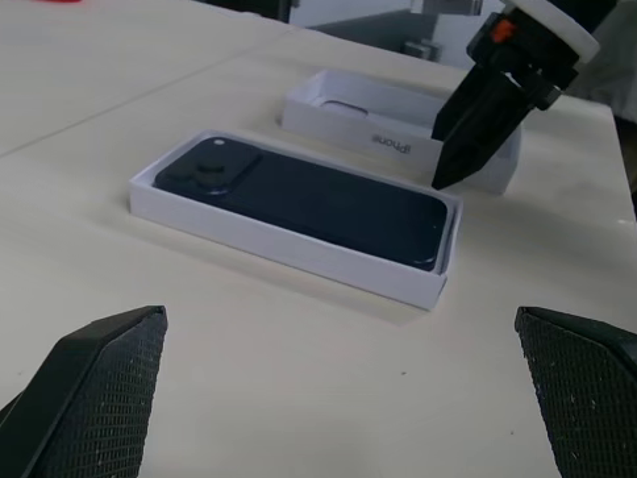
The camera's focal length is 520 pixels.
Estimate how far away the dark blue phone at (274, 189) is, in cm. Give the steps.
Real size ≈ 15.5 cm
Edge pixels: (175, 161), (441, 236)
Apparent size = √((441 − 175)² + (236 − 161)²) = 276 px
Depth = focal length × real size / apparent size = 520 × 15.5 / 276 = 29.2 cm
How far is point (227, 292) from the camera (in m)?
0.25
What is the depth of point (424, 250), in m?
0.26
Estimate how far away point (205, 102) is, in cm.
43.4
